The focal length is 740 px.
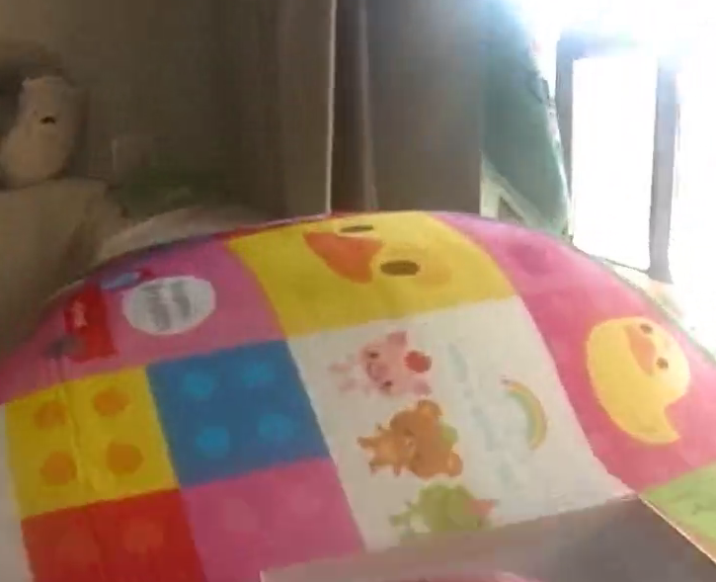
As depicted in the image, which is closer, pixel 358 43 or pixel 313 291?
pixel 313 291

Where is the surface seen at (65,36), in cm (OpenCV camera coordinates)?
(-52.3, -47.2, 119.8)

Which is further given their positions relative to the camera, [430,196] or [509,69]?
[509,69]

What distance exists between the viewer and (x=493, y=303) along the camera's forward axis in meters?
0.581

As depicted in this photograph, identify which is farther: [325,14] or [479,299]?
[325,14]

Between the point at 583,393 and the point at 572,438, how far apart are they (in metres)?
0.045

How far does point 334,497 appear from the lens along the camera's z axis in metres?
0.441

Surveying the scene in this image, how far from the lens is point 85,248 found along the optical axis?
1.018 metres

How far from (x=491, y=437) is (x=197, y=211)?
59.7 centimetres

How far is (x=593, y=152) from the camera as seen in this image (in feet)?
10.451

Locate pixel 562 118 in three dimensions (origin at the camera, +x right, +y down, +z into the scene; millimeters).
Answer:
(928, -838, 3327)

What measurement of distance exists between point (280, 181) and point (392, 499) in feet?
1.764

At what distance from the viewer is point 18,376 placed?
468mm

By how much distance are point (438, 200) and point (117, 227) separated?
1.617ft

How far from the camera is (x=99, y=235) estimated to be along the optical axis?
1.017 metres

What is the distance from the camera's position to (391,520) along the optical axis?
1.450ft

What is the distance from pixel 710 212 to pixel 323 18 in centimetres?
221.9

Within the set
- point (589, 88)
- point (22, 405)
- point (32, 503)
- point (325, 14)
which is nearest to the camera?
point (32, 503)

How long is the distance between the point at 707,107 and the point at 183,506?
8.673ft

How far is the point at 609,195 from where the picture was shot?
10.086 feet

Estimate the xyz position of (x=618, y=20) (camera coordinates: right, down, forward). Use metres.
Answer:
(1.037, -1.178, 2.828)

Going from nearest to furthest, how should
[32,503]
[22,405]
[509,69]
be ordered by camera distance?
[32,503], [22,405], [509,69]

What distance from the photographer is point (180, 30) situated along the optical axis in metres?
1.268
